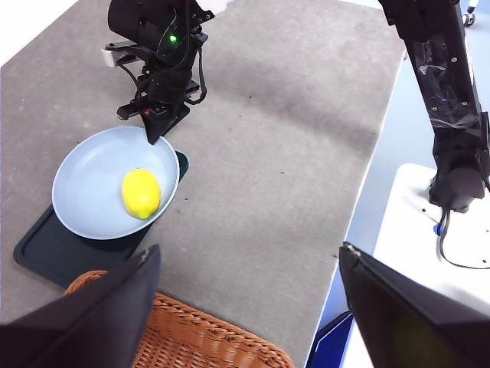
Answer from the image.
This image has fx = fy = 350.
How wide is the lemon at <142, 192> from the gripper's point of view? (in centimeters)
about 5.7 cm
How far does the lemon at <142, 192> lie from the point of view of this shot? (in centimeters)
about 50.8 cm
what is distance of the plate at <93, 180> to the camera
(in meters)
about 0.586 m
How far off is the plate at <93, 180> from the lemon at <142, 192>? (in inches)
about 5.2 in
